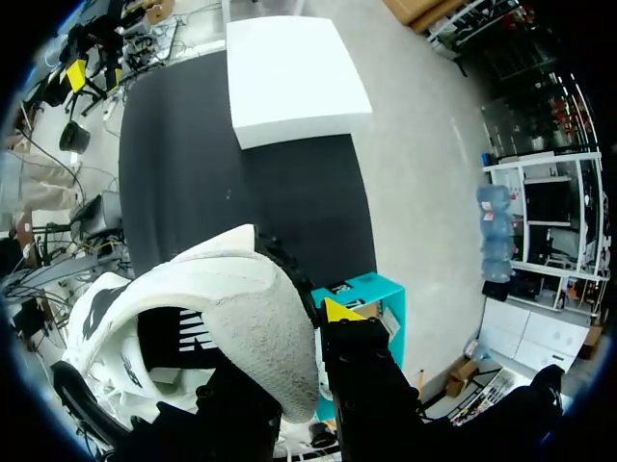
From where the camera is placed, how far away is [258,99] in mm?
344

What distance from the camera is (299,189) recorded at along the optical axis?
51.5 cm

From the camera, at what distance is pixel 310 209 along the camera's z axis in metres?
0.52

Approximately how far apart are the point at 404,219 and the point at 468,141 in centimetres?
145.6

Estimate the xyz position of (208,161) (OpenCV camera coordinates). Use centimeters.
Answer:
(-25.7, -16.7, 46.0)

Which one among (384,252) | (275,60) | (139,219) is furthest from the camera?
(384,252)

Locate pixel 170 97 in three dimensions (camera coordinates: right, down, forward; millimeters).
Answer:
(-417, -388, 416)

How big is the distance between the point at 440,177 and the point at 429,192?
0.729 feet

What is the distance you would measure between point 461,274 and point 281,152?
2196 mm

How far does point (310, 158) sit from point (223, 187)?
23.8 cm

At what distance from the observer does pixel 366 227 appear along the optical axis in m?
0.56

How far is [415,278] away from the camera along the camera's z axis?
1.53 metres

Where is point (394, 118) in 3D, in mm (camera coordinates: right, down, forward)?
(715, -896, 1424)

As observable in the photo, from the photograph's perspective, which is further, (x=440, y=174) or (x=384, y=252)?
(x=440, y=174)

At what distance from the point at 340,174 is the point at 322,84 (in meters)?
0.25

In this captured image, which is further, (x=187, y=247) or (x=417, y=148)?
(x=417, y=148)

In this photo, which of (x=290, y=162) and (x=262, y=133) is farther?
(x=290, y=162)

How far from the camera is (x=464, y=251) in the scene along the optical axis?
5.526 ft

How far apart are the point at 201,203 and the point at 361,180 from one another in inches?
16.97

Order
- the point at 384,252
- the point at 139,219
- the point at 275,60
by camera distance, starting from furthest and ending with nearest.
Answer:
the point at 384,252 → the point at 139,219 → the point at 275,60

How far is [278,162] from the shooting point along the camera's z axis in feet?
1.64

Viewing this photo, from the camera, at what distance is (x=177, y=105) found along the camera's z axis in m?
0.42

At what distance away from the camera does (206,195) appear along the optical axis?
464 millimetres
